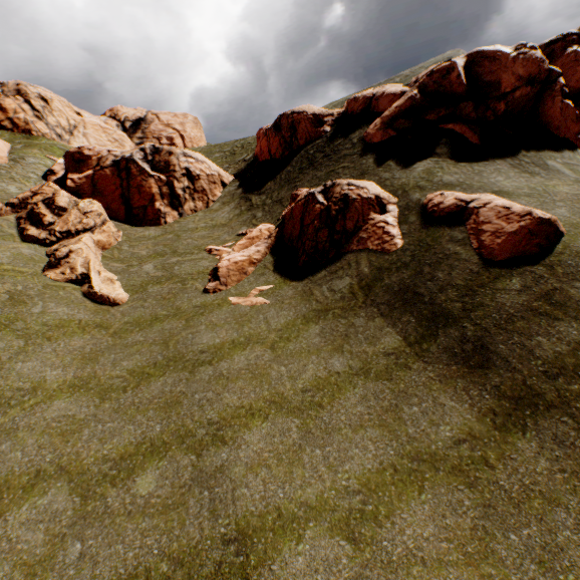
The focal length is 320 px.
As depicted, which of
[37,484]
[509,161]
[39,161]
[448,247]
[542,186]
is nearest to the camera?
[37,484]

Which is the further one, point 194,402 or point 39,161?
point 39,161

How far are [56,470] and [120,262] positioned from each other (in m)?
12.1

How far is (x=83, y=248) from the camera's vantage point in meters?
16.9

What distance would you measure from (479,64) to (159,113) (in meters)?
53.0

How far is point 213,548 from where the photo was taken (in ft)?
23.5

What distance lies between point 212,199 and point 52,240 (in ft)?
39.0

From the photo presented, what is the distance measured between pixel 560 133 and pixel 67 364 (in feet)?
87.6

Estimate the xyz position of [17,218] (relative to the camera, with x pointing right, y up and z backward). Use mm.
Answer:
(-15871, 4192, -18150)

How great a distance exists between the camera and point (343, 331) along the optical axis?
39.8ft

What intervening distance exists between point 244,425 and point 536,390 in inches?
313

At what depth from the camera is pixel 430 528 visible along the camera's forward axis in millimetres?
7166

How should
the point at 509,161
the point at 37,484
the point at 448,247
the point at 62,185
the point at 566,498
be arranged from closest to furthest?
the point at 566,498 → the point at 37,484 → the point at 448,247 → the point at 509,161 → the point at 62,185

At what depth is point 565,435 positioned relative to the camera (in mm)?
7895

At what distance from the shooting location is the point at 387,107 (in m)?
21.3

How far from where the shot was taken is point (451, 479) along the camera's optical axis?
784 cm

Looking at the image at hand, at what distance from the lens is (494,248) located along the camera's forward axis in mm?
11565

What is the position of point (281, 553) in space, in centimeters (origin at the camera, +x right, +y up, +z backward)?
(-19, -551, -691)

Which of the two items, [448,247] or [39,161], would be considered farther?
[39,161]

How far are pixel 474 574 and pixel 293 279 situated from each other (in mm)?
11224

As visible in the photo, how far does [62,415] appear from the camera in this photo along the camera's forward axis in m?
10.2

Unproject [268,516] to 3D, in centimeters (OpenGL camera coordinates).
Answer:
(-50, -515, -749)

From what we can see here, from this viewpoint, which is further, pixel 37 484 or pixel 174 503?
pixel 37 484
